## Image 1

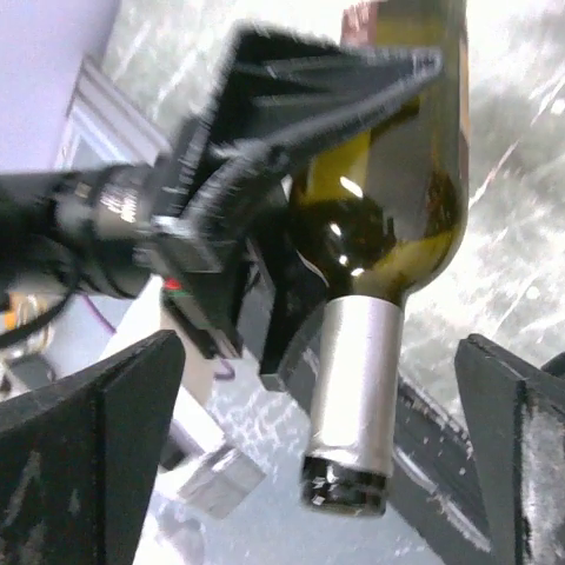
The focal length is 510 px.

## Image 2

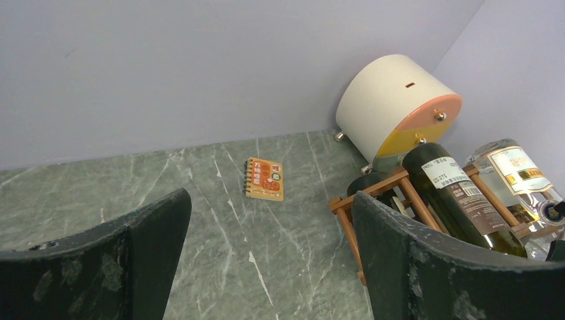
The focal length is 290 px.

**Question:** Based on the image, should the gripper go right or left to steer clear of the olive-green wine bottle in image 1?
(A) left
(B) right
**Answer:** (A)

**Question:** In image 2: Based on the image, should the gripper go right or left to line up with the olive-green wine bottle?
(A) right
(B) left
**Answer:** (A)

